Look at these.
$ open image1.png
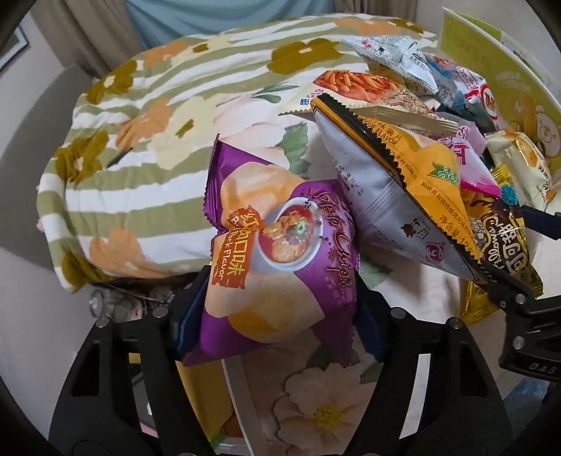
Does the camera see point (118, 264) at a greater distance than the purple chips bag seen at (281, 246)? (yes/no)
Yes

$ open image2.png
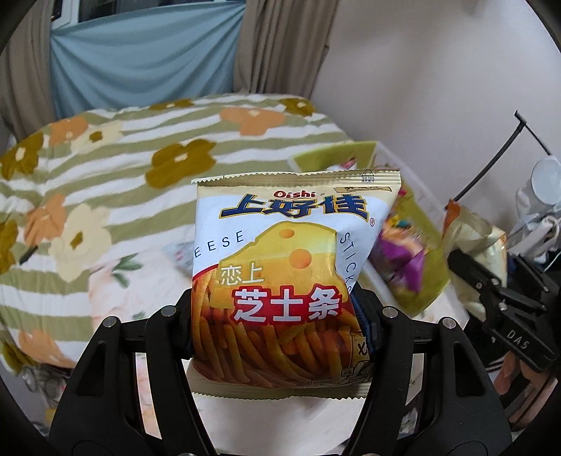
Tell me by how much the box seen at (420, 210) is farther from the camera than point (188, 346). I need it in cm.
32.1

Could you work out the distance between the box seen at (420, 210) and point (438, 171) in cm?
58.1

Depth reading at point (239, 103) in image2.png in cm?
102.1

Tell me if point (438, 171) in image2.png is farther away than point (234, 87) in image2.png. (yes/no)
No

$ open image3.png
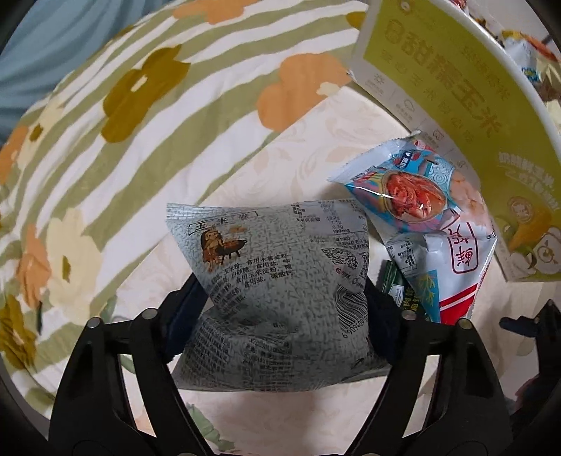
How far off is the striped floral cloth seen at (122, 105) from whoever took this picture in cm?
34.6

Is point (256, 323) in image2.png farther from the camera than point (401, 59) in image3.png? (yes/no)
No

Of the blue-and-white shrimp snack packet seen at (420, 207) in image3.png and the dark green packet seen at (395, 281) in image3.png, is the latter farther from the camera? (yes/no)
Yes

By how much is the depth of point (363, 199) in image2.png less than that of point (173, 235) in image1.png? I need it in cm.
35.3

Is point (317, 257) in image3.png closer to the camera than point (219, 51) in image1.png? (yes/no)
Yes

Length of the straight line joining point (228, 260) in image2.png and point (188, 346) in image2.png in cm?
3.7

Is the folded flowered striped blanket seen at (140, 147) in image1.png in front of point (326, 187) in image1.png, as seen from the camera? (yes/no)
No

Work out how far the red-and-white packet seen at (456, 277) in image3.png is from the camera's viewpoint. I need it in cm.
8.6

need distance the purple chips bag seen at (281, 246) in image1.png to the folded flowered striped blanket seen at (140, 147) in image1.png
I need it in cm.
66.4

